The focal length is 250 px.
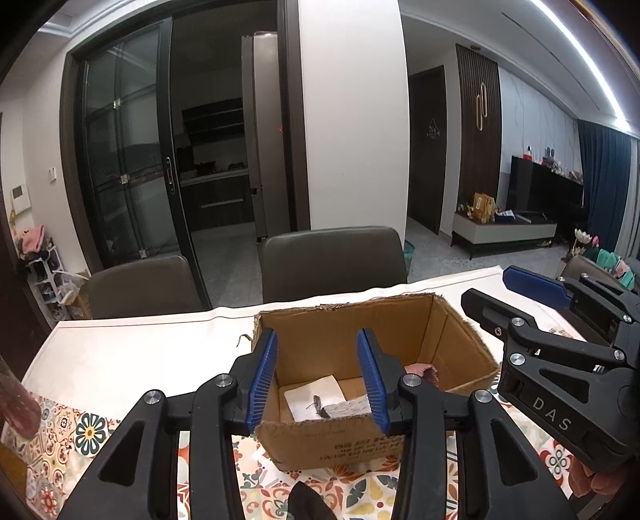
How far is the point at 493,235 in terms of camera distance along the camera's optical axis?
6.659ft

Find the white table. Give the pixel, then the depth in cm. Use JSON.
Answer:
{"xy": [131, 351], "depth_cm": 40.0}

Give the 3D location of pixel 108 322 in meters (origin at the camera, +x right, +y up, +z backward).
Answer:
(-0.561, -0.136, -0.473)

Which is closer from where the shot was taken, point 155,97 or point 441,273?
point 155,97

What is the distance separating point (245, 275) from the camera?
210.0 cm

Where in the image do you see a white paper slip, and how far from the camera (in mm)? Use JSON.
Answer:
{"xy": [308, 398], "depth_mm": 313}

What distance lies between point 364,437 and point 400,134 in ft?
4.549

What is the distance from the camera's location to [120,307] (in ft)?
1.671

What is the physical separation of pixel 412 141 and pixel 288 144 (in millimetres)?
2558

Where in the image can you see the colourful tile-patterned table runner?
(87, 433)

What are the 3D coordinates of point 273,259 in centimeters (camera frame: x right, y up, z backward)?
(-10.8, 3.1, -59.6)

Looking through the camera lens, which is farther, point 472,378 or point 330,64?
point 330,64

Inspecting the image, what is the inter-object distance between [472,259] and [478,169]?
994 millimetres

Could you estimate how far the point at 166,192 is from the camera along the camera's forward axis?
45.56 inches

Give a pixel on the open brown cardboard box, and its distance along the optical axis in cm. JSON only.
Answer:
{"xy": [399, 333], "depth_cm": 31.7}

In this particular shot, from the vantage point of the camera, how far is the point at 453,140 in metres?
2.069

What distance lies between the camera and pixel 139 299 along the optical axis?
20.54 inches

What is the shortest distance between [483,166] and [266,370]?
2.942 m

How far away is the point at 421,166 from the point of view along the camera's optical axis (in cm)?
284.3

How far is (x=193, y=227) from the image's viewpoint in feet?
9.984
